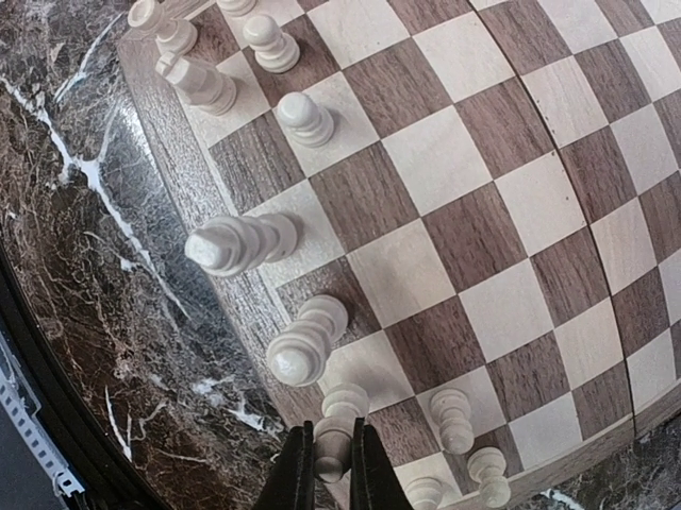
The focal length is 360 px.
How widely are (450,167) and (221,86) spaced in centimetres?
8.7

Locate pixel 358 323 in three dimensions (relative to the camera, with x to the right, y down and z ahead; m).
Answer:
(0.010, 0.025, 0.133)

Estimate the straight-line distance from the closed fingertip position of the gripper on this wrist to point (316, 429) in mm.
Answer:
9

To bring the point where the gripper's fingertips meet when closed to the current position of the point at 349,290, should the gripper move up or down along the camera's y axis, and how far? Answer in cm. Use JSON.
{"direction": "up", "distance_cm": 3.9}

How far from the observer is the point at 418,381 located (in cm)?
13.1

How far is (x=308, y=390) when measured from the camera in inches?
5.48

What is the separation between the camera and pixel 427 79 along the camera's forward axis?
0.386 ft

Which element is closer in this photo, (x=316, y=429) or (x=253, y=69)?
(x=316, y=429)

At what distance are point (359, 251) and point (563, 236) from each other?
0.077 metres

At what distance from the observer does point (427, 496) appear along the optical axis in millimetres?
128

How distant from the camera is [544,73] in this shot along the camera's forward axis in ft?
0.360

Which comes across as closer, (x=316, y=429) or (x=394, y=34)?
(x=316, y=429)

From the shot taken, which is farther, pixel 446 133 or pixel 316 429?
pixel 446 133

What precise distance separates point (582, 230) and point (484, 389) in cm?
7.2

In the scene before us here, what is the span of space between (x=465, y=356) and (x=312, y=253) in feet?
0.227

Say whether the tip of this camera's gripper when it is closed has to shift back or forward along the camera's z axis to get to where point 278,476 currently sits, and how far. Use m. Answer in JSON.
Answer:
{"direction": "back", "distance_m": 0.026}

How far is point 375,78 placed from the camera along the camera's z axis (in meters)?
0.121

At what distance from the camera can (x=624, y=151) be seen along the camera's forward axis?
0.107m

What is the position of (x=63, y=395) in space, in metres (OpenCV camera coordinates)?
(-0.190, 0.100, 0.198)

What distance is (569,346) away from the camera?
0.391 feet

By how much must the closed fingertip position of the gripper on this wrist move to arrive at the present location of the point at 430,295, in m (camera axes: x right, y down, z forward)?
(0.035, -0.038, 0.033)

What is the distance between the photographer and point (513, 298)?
12.1 centimetres

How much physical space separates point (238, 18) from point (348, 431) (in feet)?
0.509

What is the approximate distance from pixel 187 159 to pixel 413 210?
0.297 feet

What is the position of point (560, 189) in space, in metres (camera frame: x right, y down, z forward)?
(0.084, -0.024, 0.114)
